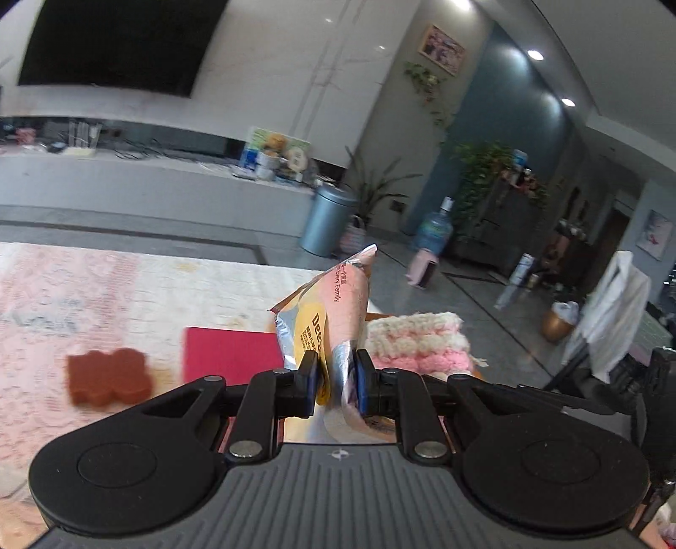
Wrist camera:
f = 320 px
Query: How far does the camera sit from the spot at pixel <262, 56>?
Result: 1.45m
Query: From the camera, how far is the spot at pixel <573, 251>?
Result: 4.07m
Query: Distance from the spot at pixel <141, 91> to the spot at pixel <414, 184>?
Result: 2.11m
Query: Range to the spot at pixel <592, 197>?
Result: 3.98m
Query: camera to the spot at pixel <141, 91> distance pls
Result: 1.26m
